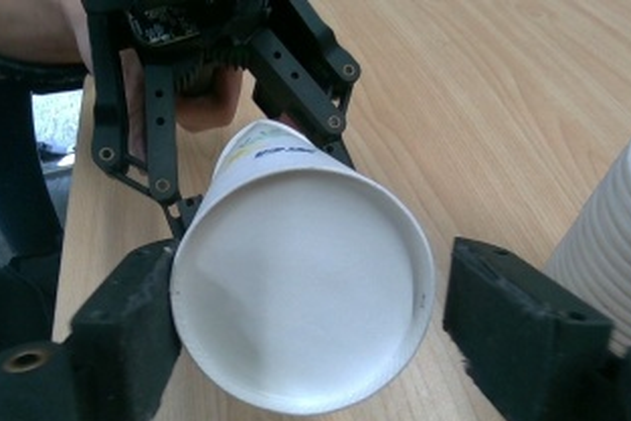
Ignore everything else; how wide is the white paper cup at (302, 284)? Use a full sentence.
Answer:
For the white paper cup at (302, 284), the width is 5.1 centimetres.
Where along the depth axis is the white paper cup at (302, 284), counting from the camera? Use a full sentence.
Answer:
From the lens, the white paper cup at (302, 284) is about 8.6 centimetres away.
